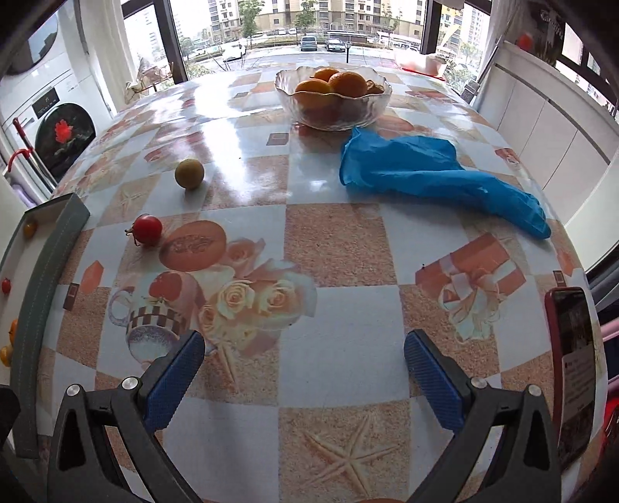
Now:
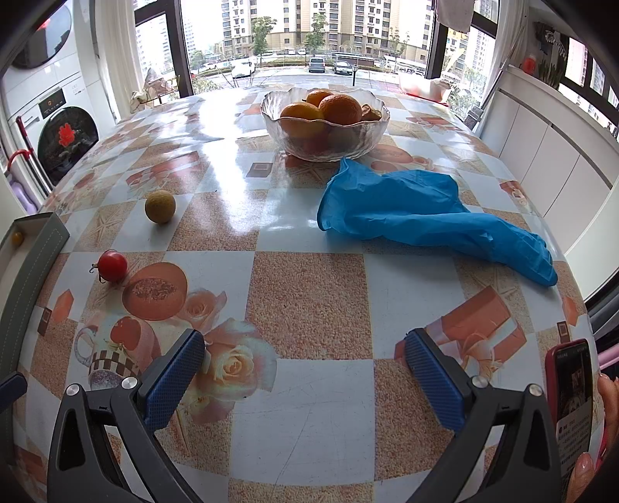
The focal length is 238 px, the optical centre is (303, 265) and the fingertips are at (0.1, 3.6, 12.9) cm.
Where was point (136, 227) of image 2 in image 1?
[165, 195]
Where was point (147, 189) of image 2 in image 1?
[170, 162]
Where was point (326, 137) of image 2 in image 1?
[338, 109]
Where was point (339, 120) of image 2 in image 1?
[349, 94]
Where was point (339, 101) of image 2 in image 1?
[347, 77]
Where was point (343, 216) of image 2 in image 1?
[360, 173]
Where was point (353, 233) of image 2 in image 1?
[369, 186]
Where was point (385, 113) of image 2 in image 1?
[387, 88]
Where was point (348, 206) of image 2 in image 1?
[363, 165]
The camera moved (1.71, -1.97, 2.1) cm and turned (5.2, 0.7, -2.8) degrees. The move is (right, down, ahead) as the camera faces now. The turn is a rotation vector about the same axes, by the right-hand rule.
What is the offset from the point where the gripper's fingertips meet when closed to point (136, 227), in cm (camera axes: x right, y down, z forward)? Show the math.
Same point in image 1: (165, 195)
Lens distortion: too large to triangulate
Estimated depth: about 16.0 cm
Right of the camera: about -13.8 cm
Down from the camera: about -3.1 cm
From the fingertips = (right, down, depth) - fingertips = (-13.8, -3.1, 16.0) - (0.1, 3.6, 12.9) = (-13.9, -6.7, 3.1) cm
Would the fingertips close on that exact spot? no
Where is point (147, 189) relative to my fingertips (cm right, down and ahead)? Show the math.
Same point in image 1: (170, 162)
Lens distortion: too large to triangulate
Estimated depth: about 19.1 cm
Right of the camera: about -15.4 cm
Down from the camera: about -7.5 cm
From the fingertips = (right, down, depth) - fingertips = (-15.4, -7.5, 19.1) - (0.1, 3.6, 12.9) = (-15.5, -11.1, 6.2) cm
Would the fingertips close on that exact spot? no
